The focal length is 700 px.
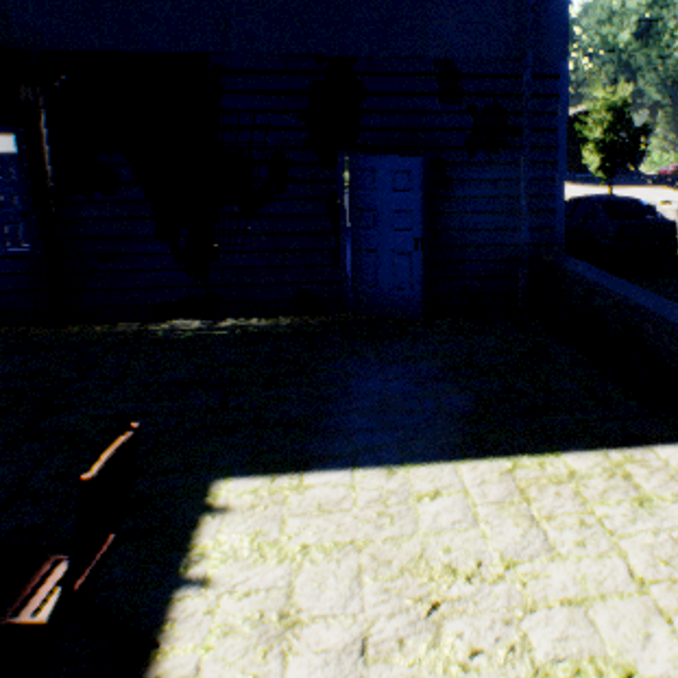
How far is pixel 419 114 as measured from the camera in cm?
929

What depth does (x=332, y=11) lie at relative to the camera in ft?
29.4

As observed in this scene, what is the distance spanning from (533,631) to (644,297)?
437cm

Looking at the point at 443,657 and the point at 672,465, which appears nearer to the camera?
the point at 443,657

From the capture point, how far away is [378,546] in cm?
427

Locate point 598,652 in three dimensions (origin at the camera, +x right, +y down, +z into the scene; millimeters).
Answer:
(1233, 1474, 3222)

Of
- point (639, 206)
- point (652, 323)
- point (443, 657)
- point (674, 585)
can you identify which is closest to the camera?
point (443, 657)

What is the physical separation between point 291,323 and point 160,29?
4062mm

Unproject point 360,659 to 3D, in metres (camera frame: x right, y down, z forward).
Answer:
(0.13, 1.48, 3.37)

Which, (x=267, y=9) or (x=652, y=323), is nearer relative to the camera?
(x=652, y=323)

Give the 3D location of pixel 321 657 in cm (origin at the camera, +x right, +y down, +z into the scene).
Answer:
(-5, 148, 341)

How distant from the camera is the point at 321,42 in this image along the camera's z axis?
9060 mm

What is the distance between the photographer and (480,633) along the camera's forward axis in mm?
3443

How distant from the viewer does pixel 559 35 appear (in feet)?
29.6

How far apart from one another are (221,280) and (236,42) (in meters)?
3.11

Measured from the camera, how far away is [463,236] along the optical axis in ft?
32.0

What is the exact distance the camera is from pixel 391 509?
4.67 m

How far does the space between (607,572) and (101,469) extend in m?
2.68

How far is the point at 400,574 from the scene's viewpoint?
13.0 feet

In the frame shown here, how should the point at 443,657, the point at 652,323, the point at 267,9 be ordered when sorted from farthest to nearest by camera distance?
the point at 267,9
the point at 652,323
the point at 443,657

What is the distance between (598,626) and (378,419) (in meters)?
3.02

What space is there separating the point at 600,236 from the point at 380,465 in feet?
39.5

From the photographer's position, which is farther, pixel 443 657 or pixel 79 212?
pixel 79 212
